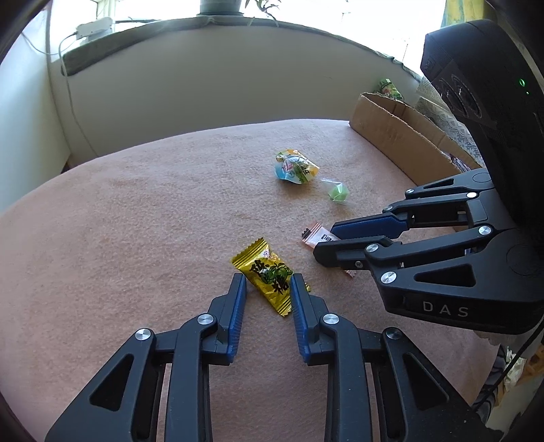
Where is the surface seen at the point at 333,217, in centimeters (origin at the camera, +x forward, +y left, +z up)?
(17.0, -5.5, 0.7)

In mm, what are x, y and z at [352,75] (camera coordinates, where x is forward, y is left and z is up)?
(621, -332, 592)

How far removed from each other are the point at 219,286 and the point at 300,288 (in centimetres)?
5.0

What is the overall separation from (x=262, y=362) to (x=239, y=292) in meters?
0.043

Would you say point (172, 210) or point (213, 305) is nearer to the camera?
point (213, 305)

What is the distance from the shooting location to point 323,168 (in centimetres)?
21.2

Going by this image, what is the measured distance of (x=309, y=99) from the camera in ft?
2.150

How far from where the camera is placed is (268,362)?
0.096m

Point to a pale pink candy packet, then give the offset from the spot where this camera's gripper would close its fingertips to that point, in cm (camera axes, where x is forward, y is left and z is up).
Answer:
(315, 235), offset (1.7, -3.4, 2.8)

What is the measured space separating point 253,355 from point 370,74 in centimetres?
98.8

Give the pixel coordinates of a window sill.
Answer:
[148, 30]

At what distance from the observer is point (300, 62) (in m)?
0.524

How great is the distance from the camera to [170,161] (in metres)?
0.190

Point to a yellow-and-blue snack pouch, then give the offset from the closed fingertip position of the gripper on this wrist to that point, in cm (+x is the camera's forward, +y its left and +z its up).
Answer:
(295, 167), offset (4.9, -2.4, 8.7)

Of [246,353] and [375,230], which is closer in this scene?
[246,353]

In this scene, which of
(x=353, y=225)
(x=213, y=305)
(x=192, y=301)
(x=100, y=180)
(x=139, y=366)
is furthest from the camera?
(x=100, y=180)

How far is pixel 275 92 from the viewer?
1.933ft

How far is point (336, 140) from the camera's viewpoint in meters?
0.253

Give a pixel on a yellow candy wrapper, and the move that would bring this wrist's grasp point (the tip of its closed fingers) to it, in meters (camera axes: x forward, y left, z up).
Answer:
(268,274), offset (-0.009, 0.000, 0.006)

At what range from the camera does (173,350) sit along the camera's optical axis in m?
0.061

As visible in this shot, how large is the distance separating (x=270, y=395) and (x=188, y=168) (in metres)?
0.193

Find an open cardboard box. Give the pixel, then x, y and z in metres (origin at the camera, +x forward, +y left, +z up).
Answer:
(401, 143), at (0.217, -0.174, 0.107)
